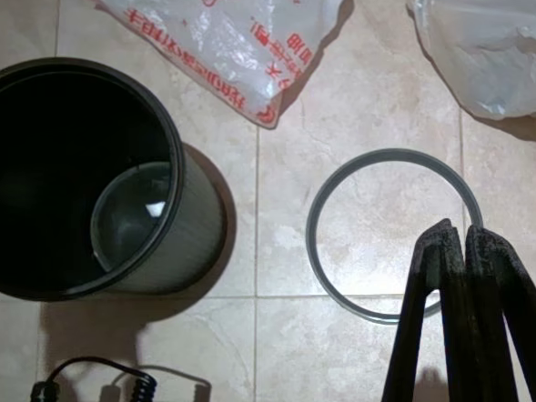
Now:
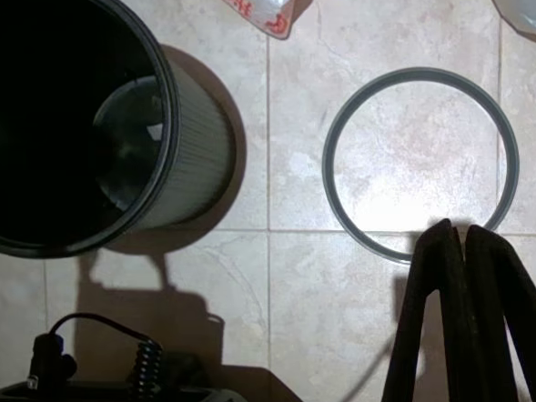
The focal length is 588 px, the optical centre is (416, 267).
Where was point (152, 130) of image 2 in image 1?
[151, 207]
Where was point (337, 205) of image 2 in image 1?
[319, 271]
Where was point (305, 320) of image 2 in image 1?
[289, 381]
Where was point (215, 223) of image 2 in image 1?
[205, 292]
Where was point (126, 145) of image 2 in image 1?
[126, 222]
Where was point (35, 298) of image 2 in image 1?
[26, 370]
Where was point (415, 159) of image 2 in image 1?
[390, 228]
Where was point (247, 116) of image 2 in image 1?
[237, 195]
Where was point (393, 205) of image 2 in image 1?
[371, 270]
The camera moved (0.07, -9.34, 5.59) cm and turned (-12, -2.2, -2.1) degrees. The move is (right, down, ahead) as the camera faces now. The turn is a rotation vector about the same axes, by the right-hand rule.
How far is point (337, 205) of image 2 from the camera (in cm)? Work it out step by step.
Same point in image 1: (319, 271)
Lens distortion: small
Corrected for the turn = (319, 271) rotated by (12, 2.2, 2.1) degrees = (343, 143)
Disparity in y = 143 - 205 = -62 px
Pixels from centre = 143 - 267 = -124 px
Depth = (focal length * move down - pixels from centre * move ahead) / disparity = (588 * (-9.34) - (-124) * 5.59) / (-62) = (-5491.92 - (-693.16)) / (-62) = -4798.76 / (-62) = 77.4 cm
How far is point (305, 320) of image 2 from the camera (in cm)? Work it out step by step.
Same point in image 1: (289, 381)
Lens distortion: small
Corrected for the turn = (289, 381) rotated by (12, 2.2, 2.1) degrees = (313, 252)
Disparity in y = 252 - 320 = -68 px
Pixels from centre = 252 - 267 = -15 px
Depth = (focal length * move down - pixels from centre * move ahead) / disparity = (588 * (-9.34) - (-15) * 5.59) / (-68) = (-5491.92 - (-83.85)) / (-68) = -5408.07 / (-68) = 79.5 cm
